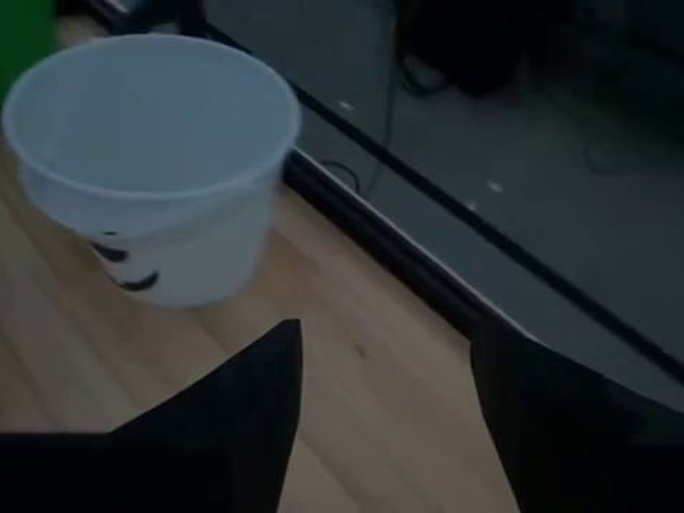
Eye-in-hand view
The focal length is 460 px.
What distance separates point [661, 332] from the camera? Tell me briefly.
In camera coordinates, point [661, 332] has a depth of 4.7 feet.
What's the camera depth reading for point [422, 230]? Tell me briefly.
Relative to the camera, point [422, 230] sits at a depth of 5.2 feet.
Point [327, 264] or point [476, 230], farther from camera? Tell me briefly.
Looking at point [327, 264] and point [476, 230], the one further back is point [476, 230].
